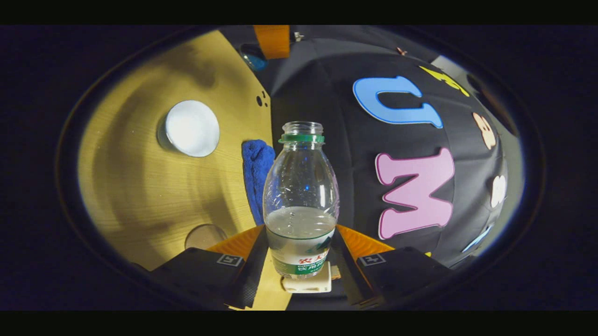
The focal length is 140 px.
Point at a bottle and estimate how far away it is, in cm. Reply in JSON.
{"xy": [302, 185], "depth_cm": 10.1}
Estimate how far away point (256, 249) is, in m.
0.09
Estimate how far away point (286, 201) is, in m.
0.10
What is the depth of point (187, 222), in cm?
12.2
